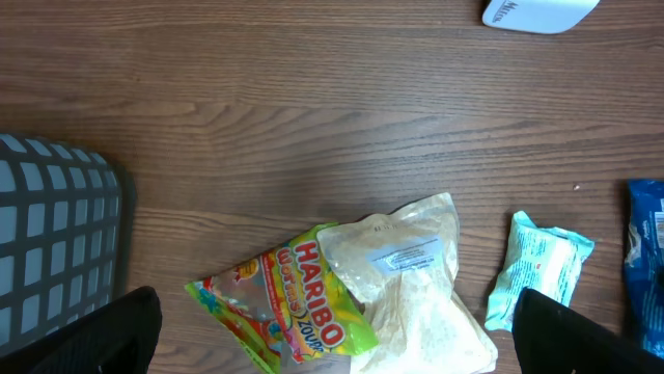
* **the spot at (623, 140) distance from viewpoint:** 13.7 in
* **nearer to lens (the spot at (122, 154) / the spot at (416, 288)):** the spot at (416, 288)
* **the spot at (122, 154)–the spot at (445, 299) distance:** 15.3 in
* **the spot at (445, 299) camera depth:** 12.7 in
